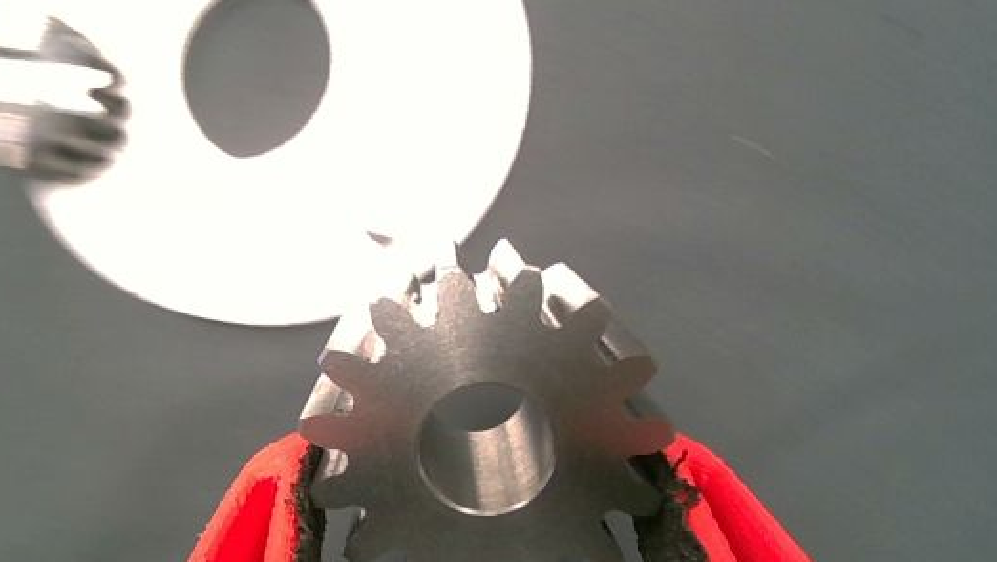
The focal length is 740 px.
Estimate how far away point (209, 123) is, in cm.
19.8
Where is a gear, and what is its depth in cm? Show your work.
Position in the image: (507, 496)
Endpoints: (358, 515), (643, 347)
Span in pixels = sqrt((643 - 358)^2 + (515 - 347)^2) = 331 px
Actual span: about 3.7 cm
Distance = focal length * actual span / span in pixels = 740 * 3.7 / 331 = 8.3 cm
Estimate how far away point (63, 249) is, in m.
0.202
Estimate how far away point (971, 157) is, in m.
0.184
